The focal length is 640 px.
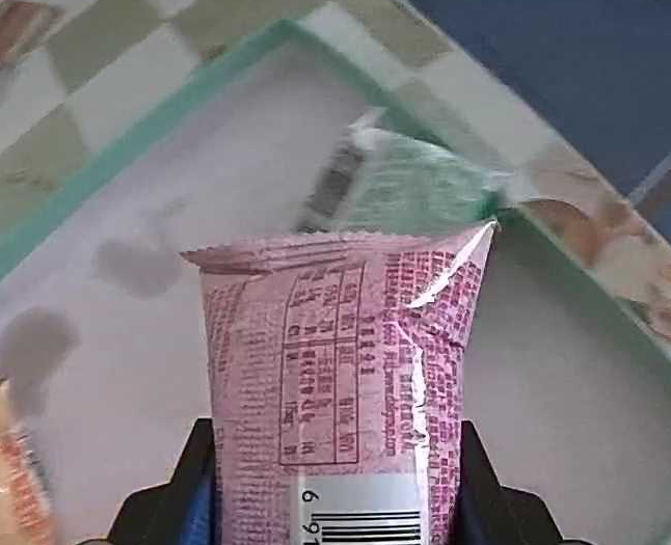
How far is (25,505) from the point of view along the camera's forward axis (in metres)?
0.201

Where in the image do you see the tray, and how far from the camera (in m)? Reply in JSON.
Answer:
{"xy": [66, 202], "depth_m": 0.248}

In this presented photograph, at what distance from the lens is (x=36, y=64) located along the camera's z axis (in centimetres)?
32.7

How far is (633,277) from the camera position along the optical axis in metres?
0.202

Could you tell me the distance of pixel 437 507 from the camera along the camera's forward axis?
0.090 metres

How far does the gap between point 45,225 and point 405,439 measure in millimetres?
209

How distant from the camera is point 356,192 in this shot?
0.631 feet

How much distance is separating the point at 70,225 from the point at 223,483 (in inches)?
7.51

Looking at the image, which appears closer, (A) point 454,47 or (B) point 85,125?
(A) point 454,47

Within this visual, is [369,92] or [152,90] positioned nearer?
[369,92]

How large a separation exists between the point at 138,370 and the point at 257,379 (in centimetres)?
14.6

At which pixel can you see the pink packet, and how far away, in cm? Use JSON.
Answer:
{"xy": [347, 462], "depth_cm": 9.3}

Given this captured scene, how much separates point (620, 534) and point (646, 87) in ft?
0.552

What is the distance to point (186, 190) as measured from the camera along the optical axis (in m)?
0.260

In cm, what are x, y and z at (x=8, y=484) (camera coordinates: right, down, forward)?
(-11.9, 7.8, 20.2)

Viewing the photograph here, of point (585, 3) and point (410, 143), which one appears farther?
point (585, 3)

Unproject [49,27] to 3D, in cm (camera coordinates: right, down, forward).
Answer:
(-17.2, -14.8, 33.8)

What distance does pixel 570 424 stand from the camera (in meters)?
0.188

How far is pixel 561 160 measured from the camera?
0.225 metres
